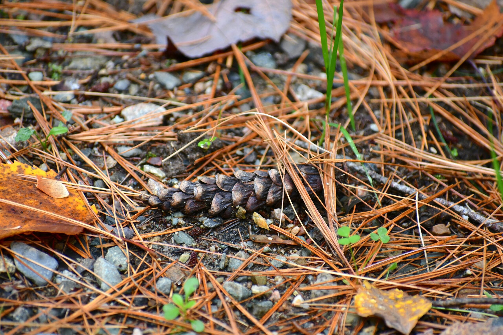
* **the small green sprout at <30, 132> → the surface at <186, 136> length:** 108 mm.
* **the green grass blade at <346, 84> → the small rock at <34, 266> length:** 233 mm.
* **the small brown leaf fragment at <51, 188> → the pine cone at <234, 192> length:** 115 mm.
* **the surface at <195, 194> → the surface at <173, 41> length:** 173 mm.
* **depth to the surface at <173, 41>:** 382 mm.
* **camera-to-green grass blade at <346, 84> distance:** 303 mm.
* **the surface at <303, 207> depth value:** 294 mm.
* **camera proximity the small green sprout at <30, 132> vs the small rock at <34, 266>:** The small rock.
